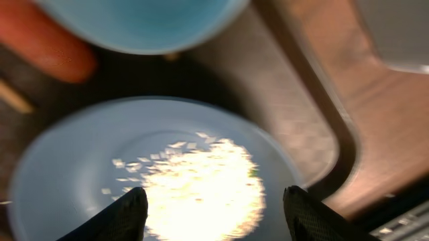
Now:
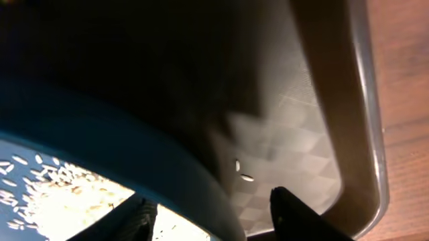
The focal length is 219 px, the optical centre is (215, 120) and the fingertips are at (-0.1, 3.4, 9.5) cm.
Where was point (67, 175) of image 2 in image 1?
[168, 164]
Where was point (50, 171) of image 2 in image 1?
[158, 164]
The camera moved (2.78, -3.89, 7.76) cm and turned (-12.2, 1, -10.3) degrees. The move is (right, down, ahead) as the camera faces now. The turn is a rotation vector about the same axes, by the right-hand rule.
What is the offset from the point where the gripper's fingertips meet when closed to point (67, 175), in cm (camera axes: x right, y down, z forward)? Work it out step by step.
Match in image 1: (168, 164)
Lens distortion: small
Without the rotation = (168, 164) rotated by (12.2, -1, 10.3) degrees = (162, 108)
Parallax in x = 162 − 67 = 95 px
Pixels from centre = 162 − 215 = -53 px
Depth = (focal length × move right − pixels from centre × move ahead) / parallax = (219 × 2.78 − (-53) × 7.76) / 95 = (608.82 − (-411.28)) / 95 = 1020.1 / 95 = 10.7 cm
Right of the camera ≈ -7.4 cm
Down from the camera ≈ 2.7 cm
Offset = (right, down, depth) − fingertips = (-7.4, 2.7, 10.7) − (-0.1, 3.4, 9.5) = (-7.3, -0.7, 1.2) cm
Would the fingertips close on that exact spot? no
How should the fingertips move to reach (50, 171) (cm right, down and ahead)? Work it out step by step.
Match in image 1: (158, 164)
Lens distortion: small
Without the rotation = (158, 164) rotated by (12.2, -1, 10.3) degrees = (152, 106)
Parallax in x = 152 − 50 = 102 px
Pixels from centre = 152 − 215 = -63 px
Depth = (focal length × move right − pixels from centre × move ahead) / parallax = (219 × 2.78 − (-63) × 7.76) / 102 = (608.82 − (-488.88)) / 102 = 1097.7 / 102 = 10.8 cm
Right of the camera ≈ -8.3 cm
Down from the camera ≈ 2.6 cm
Offset = (right, down, depth) − fingertips = (-8.3, 2.6, 10.8) − (-0.1, 3.4, 9.5) = (-8.2, -0.8, 1.3) cm
Would the fingertips close on that exact spot? no
